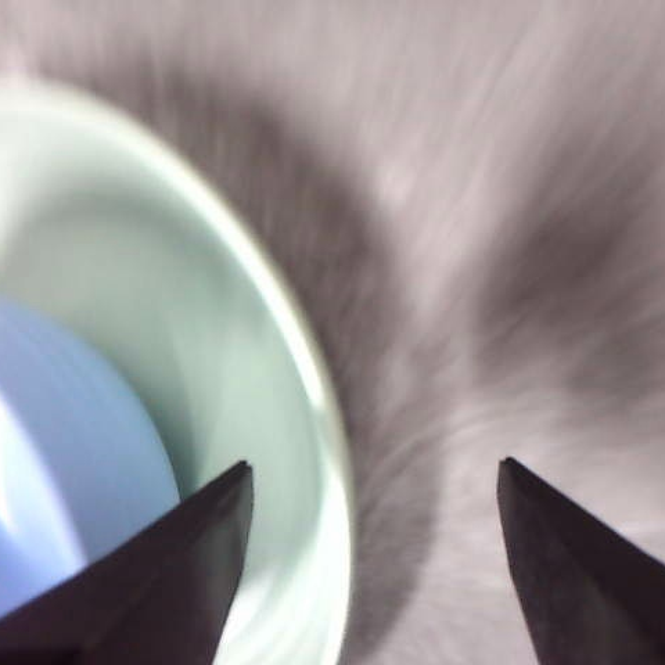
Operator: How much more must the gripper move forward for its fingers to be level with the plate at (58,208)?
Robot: approximately 0.08 meters
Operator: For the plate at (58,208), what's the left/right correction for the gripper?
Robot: left by 0.09 meters
